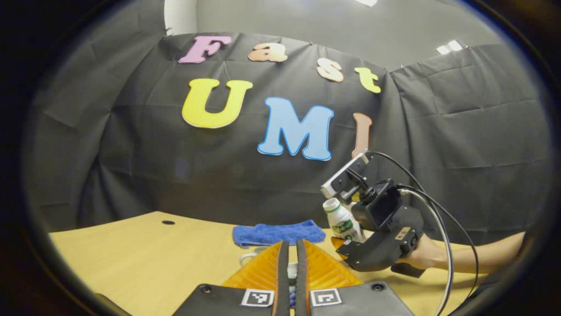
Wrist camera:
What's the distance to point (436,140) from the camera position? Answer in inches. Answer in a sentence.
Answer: It's 29.3 in away.
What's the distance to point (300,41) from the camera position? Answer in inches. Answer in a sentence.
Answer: It's 42.6 in away.
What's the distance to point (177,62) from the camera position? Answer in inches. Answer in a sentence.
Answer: It's 32.4 in away.
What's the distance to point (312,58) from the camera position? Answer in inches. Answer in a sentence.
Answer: It's 40.9 in away.
